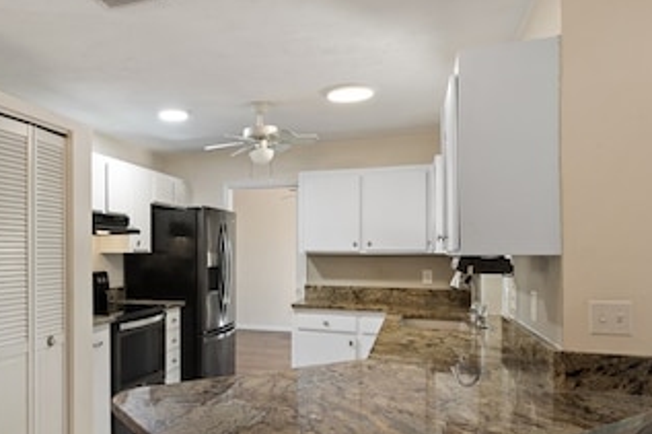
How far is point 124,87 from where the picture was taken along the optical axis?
3.27 meters

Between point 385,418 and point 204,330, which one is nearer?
point 385,418

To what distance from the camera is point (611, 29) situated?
2.05 metres

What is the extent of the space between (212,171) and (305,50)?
2.88 meters

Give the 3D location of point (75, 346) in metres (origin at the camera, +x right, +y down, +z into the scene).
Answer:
(-1.41, 0.73, 2.74)

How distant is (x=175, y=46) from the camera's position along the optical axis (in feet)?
8.79

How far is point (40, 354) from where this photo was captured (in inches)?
97.9

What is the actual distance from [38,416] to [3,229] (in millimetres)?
1000

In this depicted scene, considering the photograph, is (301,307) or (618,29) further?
(301,307)

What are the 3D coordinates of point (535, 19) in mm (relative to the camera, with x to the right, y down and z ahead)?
(809, -799, 2513)

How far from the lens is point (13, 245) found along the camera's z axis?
2.33 m

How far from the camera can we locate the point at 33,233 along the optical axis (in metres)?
2.47

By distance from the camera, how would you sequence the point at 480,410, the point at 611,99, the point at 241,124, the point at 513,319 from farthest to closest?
the point at 241,124 > the point at 513,319 > the point at 611,99 > the point at 480,410

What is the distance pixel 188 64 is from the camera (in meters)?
2.96

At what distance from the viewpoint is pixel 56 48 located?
2.54 m

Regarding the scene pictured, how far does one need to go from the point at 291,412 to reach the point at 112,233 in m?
2.89

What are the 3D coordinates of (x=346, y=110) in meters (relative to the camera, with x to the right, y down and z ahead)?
(0.10, -0.79, 4.20)

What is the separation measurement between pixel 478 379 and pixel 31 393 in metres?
2.05

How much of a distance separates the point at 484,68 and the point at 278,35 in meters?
1.04

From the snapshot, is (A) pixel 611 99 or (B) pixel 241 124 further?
(B) pixel 241 124

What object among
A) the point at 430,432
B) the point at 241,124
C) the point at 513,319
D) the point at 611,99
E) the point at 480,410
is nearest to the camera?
the point at 430,432

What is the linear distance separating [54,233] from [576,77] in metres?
2.40

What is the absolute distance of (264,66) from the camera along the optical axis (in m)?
3.10
